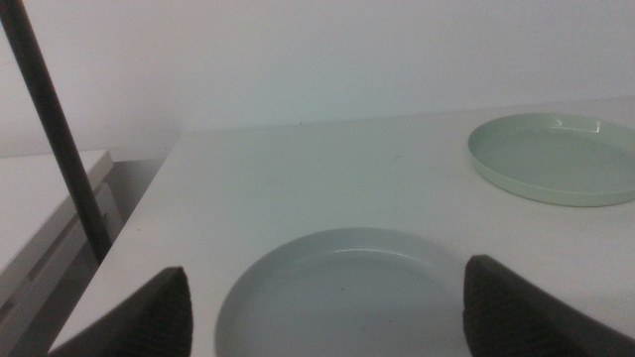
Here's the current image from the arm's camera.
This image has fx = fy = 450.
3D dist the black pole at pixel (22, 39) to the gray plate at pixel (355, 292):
300mm
